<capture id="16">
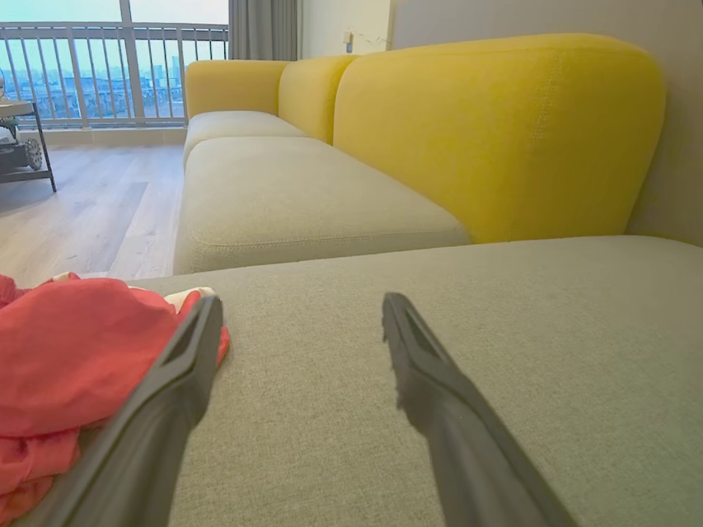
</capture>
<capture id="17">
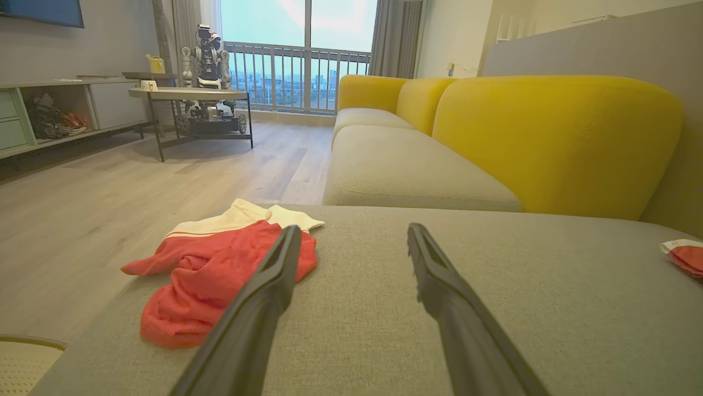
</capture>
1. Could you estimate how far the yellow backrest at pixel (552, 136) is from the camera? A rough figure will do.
72 cm.
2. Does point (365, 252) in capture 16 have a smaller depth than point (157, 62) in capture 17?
Yes.
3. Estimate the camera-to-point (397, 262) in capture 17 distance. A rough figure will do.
36 cm.
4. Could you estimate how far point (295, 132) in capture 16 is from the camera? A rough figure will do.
182 cm.
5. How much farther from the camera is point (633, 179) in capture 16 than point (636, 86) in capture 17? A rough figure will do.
20 cm.
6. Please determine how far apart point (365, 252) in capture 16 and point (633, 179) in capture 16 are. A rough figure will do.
53 cm.
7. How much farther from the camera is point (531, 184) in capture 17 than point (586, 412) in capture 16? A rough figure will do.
47 cm.
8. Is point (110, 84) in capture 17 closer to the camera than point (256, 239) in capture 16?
No.
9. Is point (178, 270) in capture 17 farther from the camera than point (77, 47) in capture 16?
No.
